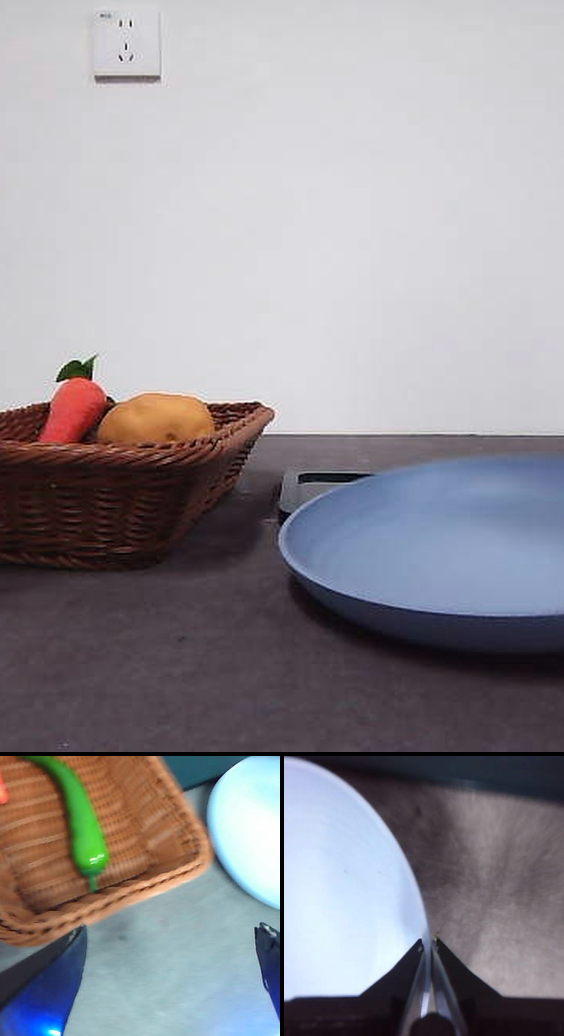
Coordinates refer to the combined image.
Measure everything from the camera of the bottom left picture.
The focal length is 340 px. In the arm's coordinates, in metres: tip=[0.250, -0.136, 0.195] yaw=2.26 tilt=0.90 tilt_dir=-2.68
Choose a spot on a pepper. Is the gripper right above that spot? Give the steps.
Pepper: at (77, 814)
Where the gripper would land: (112, 1001)
Error right in the picture ≈ -0.051 m
Error up in the picture ≈ 0.152 m
Picture right, in the arm's axes = (cos(yaw), sin(yaw)) = (cos(2.26), sin(2.26)) = (-0.636, 0.772)
Picture up, in the arm's axes = (-sin(yaw), cos(yaw)) = (-0.772, -0.636)
Move = error right · picture right + error up · picture up = -0.051 · (-0.636, 0.772) + 0.152 · (-0.772, -0.636) = (-0.085, -0.136) m
Goal = tip + move = (0.250, -0.136) + (-0.085, -0.136) = (0.165, -0.272) m
Length of the move = √((-0.085)² + (-0.136)²) = 0.160 m
Lined up (within 0.02 m)? 0.160 ≥ 0.02, so no
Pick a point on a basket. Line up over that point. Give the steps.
Basket: at (175, 822)
Where the gripper would land: (112, 1001)
Error right in the picture ≈ 0.039 m
Error up in the picture ≈ 0.156 m
Picture right, in the arm's axes = (cos(yaw), sin(yaw)) = (cos(2.26), sin(2.26)) = (-0.636, 0.772)
Picture up, in the arm's axes = (-sin(yaw), cos(yaw)) = (-0.772, -0.636)
Move = error right · picture right + error up · picture up = 0.039 · (-0.636, 0.772) + 0.156 · (-0.772, -0.636) = (-0.145, -0.069) m
Goal = tip + move = (0.250, -0.136) + (-0.145, -0.069) = (0.105, -0.205) m
Length of the move = √((-0.145)² + (-0.069)²) = 0.161 m
Lined up already (within 0.02 m)? 0.161 ≥ 0.02, so no
